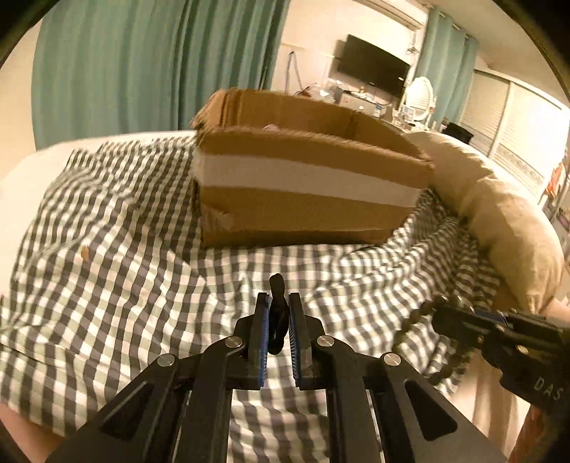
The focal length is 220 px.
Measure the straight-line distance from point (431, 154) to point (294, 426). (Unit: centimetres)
About 63.7 cm, straight-line.
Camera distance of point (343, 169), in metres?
About 0.197 m from the camera.
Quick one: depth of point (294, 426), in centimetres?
It's about 13.8 cm away.
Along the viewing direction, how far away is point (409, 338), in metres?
0.213 m from the camera.
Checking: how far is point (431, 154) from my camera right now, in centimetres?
Looks like 44.8 cm.
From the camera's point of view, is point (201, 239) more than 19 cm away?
yes
